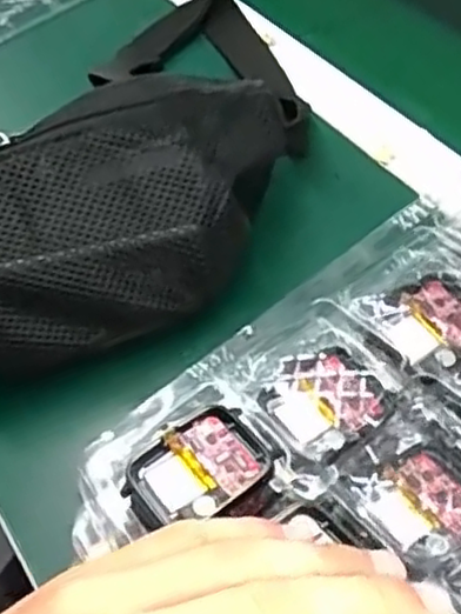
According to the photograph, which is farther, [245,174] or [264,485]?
[245,174]

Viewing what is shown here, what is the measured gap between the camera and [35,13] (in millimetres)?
660

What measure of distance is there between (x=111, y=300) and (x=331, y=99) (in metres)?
0.24

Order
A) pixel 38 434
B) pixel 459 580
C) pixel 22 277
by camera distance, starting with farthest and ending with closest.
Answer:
1. pixel 38 434
2. pixel 22 277
3. pixel 459 580

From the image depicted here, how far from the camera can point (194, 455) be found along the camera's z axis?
0.912 ft

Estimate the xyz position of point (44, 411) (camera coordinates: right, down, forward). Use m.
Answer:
(-0.099, 0.055, 0.432)

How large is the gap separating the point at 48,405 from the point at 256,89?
0.22 metres

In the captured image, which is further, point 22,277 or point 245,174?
point 245,174

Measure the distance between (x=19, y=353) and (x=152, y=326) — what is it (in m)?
0.07

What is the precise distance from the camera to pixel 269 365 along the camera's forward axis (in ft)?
1.00

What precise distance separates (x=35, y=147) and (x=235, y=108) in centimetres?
12.0

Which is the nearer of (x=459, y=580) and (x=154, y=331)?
(x=459, y=580)

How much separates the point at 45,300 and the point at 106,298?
0.03 m

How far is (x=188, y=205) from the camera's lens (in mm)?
419

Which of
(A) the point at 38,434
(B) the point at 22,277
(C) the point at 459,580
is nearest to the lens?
(C) the point at 459,580

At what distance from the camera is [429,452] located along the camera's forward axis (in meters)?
0.28

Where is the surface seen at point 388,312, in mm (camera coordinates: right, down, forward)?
(61, 2, 316)

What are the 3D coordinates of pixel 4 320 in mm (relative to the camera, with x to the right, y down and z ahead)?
(-113, 7, 402)

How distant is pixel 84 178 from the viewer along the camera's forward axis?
40.9cm

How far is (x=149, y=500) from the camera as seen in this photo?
0.903 ft

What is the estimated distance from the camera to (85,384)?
430mm

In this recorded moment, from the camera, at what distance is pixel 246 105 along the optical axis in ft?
1.53

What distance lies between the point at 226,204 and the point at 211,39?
23.1 centimetres
